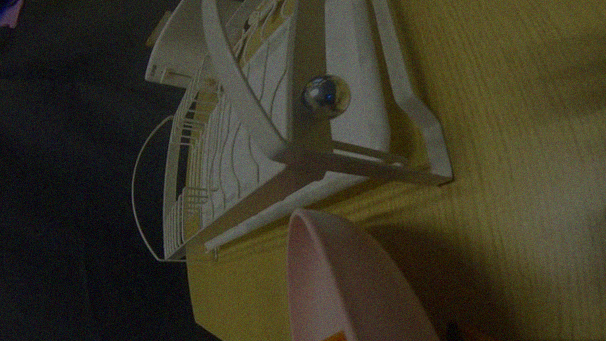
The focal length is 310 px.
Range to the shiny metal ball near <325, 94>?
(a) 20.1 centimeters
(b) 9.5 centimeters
(b)
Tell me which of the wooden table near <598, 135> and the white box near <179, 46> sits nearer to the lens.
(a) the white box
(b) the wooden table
(b)
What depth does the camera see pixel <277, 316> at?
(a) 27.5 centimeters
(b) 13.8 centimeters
(a)
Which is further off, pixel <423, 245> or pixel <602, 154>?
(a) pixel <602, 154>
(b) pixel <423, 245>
(b)
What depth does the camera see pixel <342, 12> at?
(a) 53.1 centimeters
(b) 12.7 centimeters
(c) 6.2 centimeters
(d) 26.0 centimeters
(d)
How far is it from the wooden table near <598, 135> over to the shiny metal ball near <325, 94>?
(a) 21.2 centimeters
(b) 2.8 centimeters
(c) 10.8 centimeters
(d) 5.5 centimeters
(c)
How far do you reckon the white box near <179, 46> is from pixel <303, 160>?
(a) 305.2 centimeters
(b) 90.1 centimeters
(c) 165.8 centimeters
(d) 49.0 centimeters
(d)
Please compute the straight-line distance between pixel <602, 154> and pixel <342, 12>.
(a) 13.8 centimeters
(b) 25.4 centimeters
(b)
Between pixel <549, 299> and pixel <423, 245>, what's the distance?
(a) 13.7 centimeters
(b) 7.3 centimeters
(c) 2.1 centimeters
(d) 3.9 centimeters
(b)
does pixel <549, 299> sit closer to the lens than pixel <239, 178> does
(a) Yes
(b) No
(a)
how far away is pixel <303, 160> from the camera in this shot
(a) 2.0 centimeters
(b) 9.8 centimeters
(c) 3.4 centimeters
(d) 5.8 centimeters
(b)
